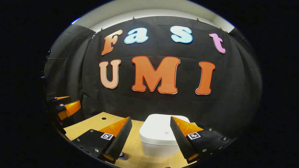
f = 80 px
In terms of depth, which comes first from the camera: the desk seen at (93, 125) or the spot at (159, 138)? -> the spot at (159, 138)
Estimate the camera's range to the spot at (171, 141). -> 195 mm
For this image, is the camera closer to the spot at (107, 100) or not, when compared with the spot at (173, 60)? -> no
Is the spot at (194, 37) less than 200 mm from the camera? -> no
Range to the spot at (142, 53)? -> 524 mm
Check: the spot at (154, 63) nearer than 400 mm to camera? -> no
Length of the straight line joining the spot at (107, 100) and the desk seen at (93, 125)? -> 351 mm
